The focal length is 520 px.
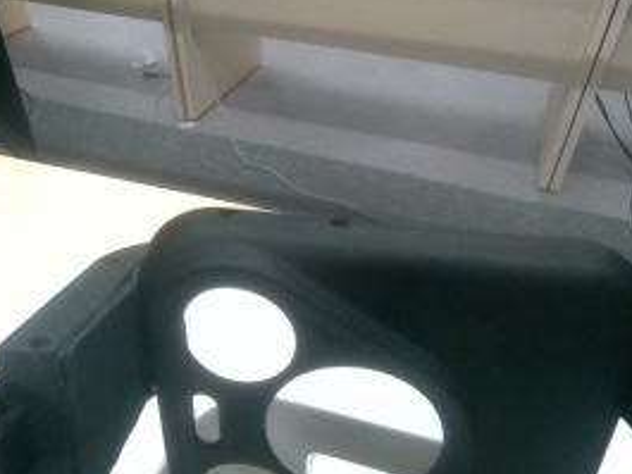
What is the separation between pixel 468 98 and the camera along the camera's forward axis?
199.0 centimetres

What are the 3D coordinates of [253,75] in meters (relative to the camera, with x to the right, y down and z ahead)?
(-0.247, -0.648, 2.072)

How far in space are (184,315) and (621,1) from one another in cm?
144.8

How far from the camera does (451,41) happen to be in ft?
4.538

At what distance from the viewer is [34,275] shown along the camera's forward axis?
0.978 feet

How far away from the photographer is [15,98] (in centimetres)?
129.1

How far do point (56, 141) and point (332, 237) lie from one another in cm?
180.8

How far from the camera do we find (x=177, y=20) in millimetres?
1543

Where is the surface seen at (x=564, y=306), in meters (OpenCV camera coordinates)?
(0.038, 0.010, 0.078)

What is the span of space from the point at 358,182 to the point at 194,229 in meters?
1.473

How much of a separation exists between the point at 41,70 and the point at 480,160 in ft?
5.635

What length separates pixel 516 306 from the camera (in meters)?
0.078

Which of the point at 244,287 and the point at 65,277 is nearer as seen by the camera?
the point at 244,287

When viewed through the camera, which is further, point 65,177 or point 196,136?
point 196,136

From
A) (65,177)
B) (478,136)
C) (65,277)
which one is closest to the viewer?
(65,277)

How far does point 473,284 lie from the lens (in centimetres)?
7.8

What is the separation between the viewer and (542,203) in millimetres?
1500

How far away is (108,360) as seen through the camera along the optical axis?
77 mm

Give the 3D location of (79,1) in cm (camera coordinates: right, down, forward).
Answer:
(-73.2, -73.3, 160.7)

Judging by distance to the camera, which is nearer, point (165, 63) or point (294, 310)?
point (294, 310)

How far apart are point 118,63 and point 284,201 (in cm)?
115.6

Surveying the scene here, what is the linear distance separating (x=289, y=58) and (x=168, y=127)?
72.9 cm

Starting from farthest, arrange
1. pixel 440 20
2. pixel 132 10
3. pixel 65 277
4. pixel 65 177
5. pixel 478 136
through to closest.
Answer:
pixel 478 136, pixel 132 10, pixel 440 20, pixel 65 177, pixel 65 277
